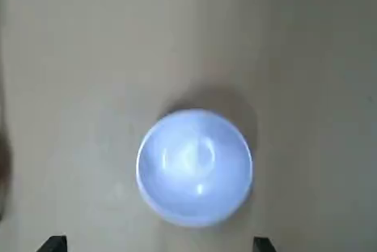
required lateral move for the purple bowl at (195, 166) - Right
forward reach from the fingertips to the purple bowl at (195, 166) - 10.3 in
